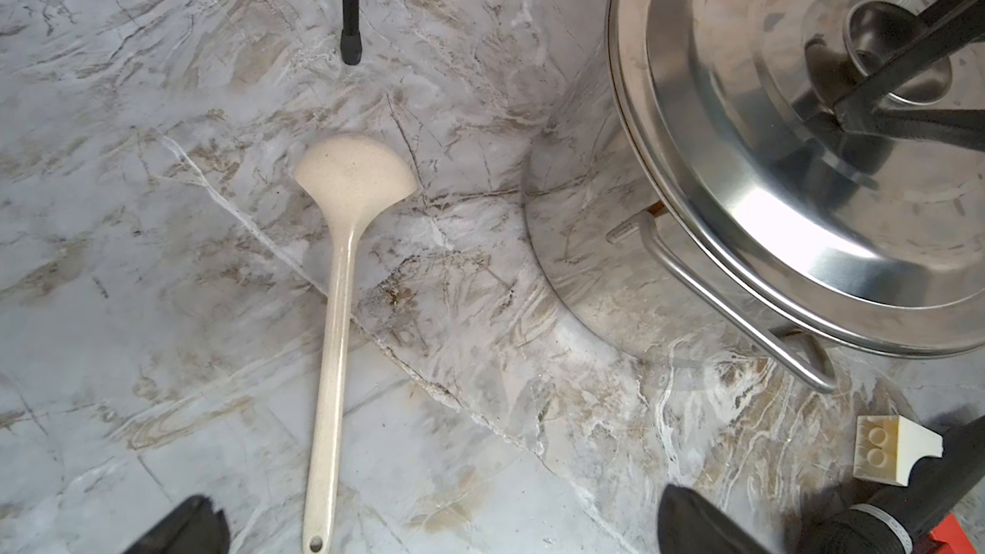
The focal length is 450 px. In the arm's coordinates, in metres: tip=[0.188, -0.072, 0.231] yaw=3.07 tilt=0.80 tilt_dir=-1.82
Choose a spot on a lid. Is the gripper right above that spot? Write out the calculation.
Lid: pixel (898, 244)
Spot straight below the gripper: (384, 450)
Error right in the picture ≈ 0.215 m
Error up in the picture ≈ 0.088 m
Picture right, in the arm's axes = (cos(yaw), sin(yaw)) = (cos(3.07), sin(3.07)) = (-0.997, 0.072)
Picture up, in the arm's axes = (-sin(yaw), cos(yaw)) = (-0.072, -0.997)
Move = error right · picture right + error up · picture up = 0.215 · (-0.997, 0.072) + 0.088 · (-0.072, -0.997) = (-0.221, -0.072) m
Target = tip + move = (0.188, -0.072) + (-0.221, -0.072) = (-0.033, -0.144) m
Length of the move = √((-0.221)² + (-0.072)²) = 0.232 m
Lined up (within 0.02 m)? 0.232 ≥ 0.02, so no
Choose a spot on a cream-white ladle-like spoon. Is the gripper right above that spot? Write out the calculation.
Cream-white ladle-like spoon: pixel (350, 172)
Spot straight below the gripper: (384, 450)
Error right in the picture ≈ -0.031 m
Error up in the picture ≈ 0.163 m
Picture right, in the arm's axes = (cos(yaw), sin(yaw)) = (cos(3.07), sin(3.07)) = (-0.997, 0.072)
Picture up, in the arm's axes = (-sin(yaw), cos(yaw)) = (-0.072, -0.997)
Move = error right · picture right + error up · picture up = -0.031 · (-0.997, 0.072) + 0.163 · (-0.072, -0.997) = (0.019, -0.165) m
Target = tip + move = (0.188, -0.072) + (0.019, -0.165) = (0.207, -0.237) m
Length of the move = √(0.019² + (-0.165)²) = 0.166 m
Lined up (within 0.02 m)? 0.166 ≥ 0.02, so no
